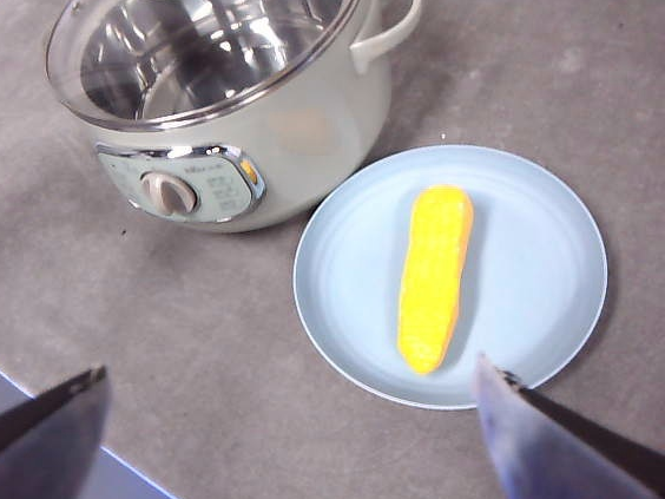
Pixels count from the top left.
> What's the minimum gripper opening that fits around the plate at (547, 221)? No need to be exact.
It measures about 0.20 meters.
